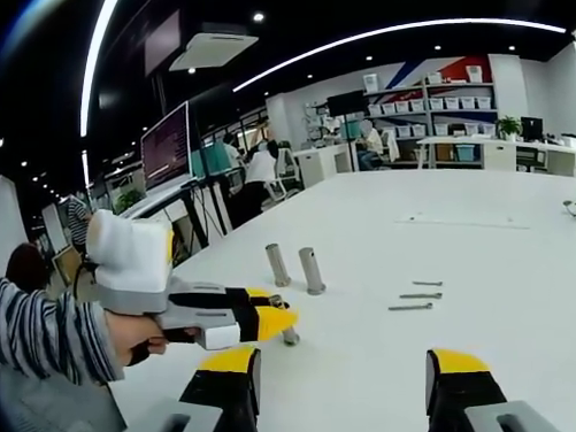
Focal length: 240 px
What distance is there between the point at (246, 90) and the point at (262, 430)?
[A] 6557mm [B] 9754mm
A
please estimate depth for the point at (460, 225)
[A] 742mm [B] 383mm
B
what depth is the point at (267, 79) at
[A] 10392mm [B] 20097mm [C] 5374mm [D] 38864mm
C
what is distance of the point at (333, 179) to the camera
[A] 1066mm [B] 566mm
A
